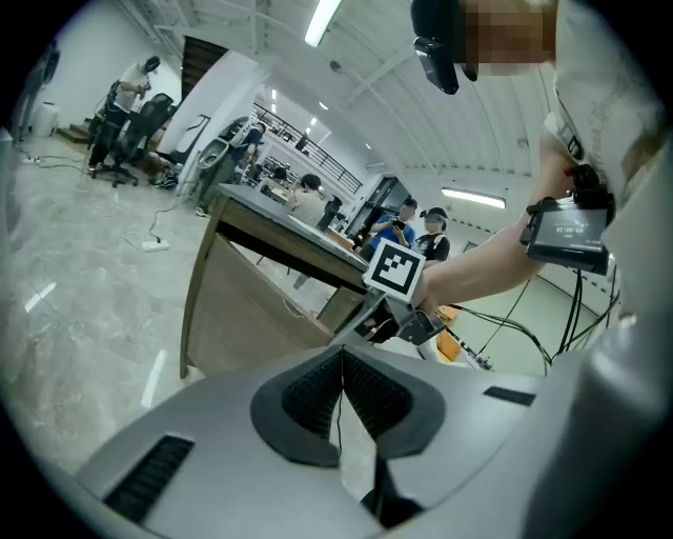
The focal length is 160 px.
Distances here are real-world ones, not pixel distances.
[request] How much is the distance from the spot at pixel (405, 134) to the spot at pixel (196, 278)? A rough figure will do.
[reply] about 133 inches
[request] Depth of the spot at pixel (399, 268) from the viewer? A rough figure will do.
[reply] about 8 inches
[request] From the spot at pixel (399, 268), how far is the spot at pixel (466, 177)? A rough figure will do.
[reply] about 126 inches
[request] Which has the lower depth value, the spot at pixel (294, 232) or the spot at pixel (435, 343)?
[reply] the spot at pixel (294, 232)
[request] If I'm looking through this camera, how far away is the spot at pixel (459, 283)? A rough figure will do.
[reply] about 9 inches
